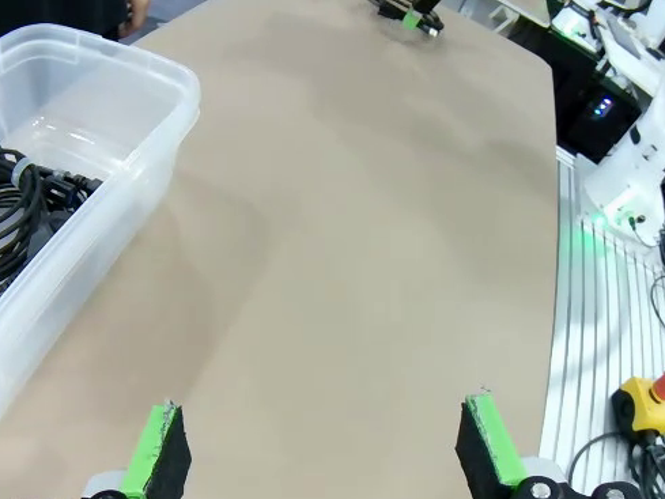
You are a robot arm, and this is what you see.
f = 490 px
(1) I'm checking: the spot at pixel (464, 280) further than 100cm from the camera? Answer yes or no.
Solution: no
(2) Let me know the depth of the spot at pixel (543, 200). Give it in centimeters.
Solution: 61.9cm
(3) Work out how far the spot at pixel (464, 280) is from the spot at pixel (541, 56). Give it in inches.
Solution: 69.2in
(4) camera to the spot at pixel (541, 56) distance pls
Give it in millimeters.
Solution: 1830mm
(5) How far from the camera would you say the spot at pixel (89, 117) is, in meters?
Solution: 0.422m
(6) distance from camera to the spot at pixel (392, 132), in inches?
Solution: 23.6in
